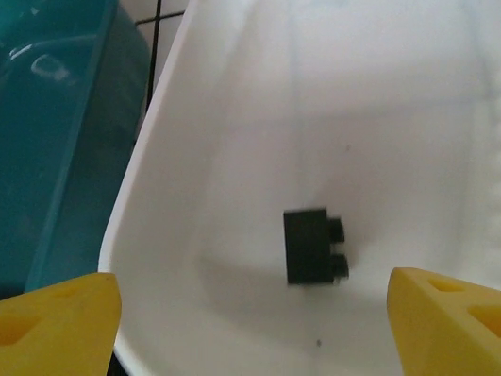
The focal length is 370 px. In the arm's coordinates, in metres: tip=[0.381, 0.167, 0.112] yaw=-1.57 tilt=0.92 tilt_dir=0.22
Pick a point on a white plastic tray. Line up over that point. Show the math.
White plastic tray: at (385, 64)
Going straight down, the gripper lands at: (306, 304)
Gap right in the image ~ 0.055 m
Gap up in the image ~ 0.124 m
Image right, in the arm's axes = (cos(yaw), sin(yaw)) = (cos(-1.57), sin(-1.57)) = (0.001, -1.000)
Image up, in the arm's axes = (-sin(yaw), cos(yaw)) = (1.000, 0.001)
Move = gap right * image right + gap up * image up = 0.055 * (0.001, -1.000) + 0.124 * (1.000, 0.001) = (0.124, -0.055) m
Goal = tip + move = (0.381, 0.167) + (0.124, -0.055) = (0.505, 0.112) m
Length of the move = sqrt(0.124**2 + (-0.055)**2) = 0.136 m
Lined up before moving (within 0.02 m)? 0.136 >= 0.02, so no
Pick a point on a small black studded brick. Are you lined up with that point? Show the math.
Small black studded brick: at (312, 247)
Going straight down, the gripper lands at: (306, 304)
Gap right in the image ~ 0.009 m
Gap up in the image ~ 0.021 m
Image right, in the arm's axes = (cos(yaw), sin(yaw)) = (cos(-1.57), sin(-1.57)) = (0.001, -1.000)
Image up, in the arm's axes = (-sin(yaw), cos(yaw)) = (1.000, 0.001)
Move = gap right * image right + gap up * image up = 0.009 * (0.001, -1.000) + 0.021 * (1.000, 0.001) = (0.021, -0.009) m
Goal = tip + move = (0.381, 0.167) + (0.021, -0.009) = (0.402, 0.158) m
Length of the move = sqrt(0.021**2 + (-0.009)**2) = 0.023 m
Lined up (within 0.02 m)? 0.023 >= 0.02, so no
